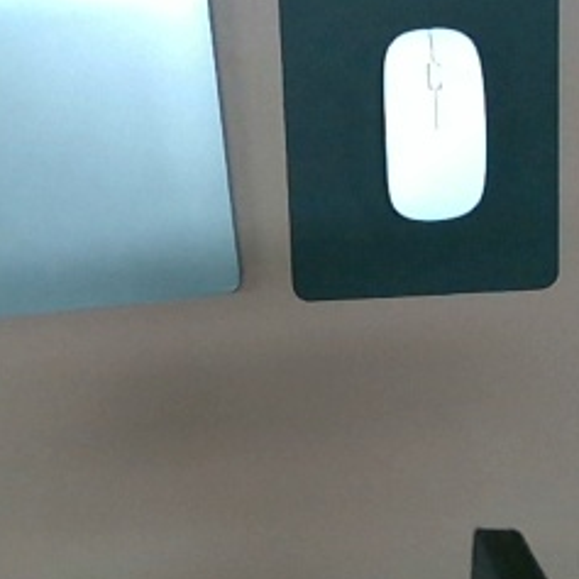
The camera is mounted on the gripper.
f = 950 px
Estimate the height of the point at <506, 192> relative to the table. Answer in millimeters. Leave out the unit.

0

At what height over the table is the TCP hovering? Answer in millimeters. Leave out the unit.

413

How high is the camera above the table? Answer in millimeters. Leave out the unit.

563

